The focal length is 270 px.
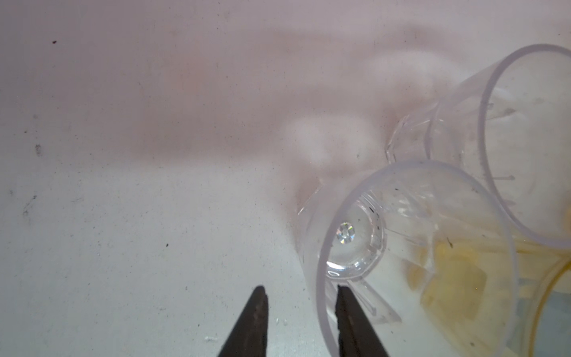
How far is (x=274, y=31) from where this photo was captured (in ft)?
0.592

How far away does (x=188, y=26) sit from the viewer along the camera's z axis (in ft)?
0.564

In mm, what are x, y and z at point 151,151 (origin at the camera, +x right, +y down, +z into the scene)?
(-82, -16, 170)

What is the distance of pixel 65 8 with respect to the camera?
16.2 cm

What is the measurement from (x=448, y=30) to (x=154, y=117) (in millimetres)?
230

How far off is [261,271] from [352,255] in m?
0.063

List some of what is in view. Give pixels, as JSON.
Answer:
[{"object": "clear glass", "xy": [434, 207]}]

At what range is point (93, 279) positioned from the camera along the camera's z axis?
16.6 cm

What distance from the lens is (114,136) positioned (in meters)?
0.167

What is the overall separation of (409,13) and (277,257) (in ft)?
0.652

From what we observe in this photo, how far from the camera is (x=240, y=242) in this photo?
17.8 cm

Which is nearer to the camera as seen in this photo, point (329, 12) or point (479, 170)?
point (479, 170)

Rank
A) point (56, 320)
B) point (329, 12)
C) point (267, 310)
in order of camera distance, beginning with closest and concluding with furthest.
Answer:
point (267, 310) < point (56, 320) < point (329, 12)

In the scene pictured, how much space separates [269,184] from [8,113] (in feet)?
0.498

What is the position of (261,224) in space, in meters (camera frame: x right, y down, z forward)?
(-0.015, 0.027, 0.180)

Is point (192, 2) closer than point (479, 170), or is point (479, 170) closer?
point (479, 170)

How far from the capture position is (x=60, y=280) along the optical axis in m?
0.164

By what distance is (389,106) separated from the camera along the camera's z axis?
7.64 inches
